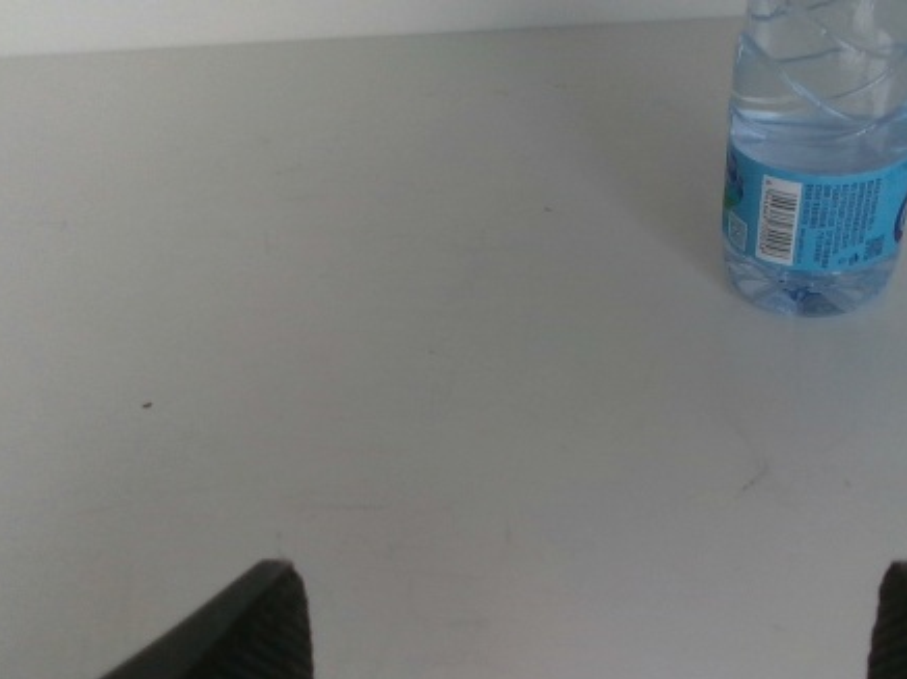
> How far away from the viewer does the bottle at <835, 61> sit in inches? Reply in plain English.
Close to 11.6 inches.
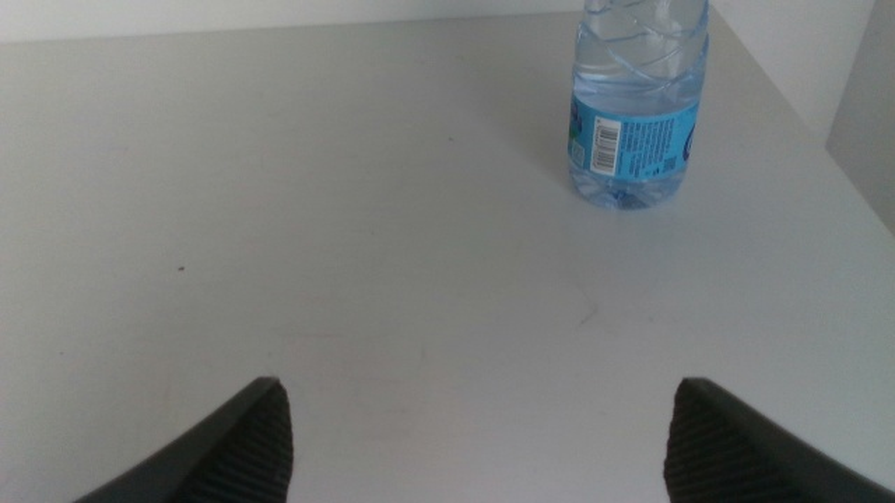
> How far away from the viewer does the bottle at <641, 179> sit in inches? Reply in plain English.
Close to 12.9 inches.
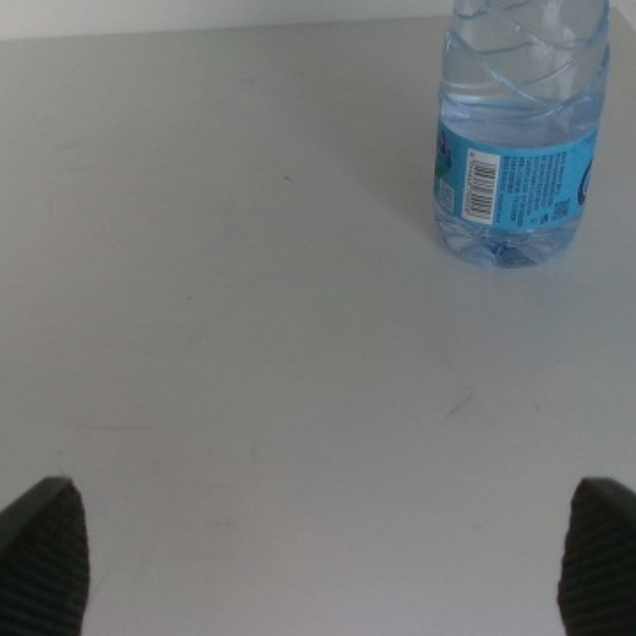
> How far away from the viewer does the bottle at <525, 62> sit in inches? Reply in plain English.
Close to 11.7 inches.
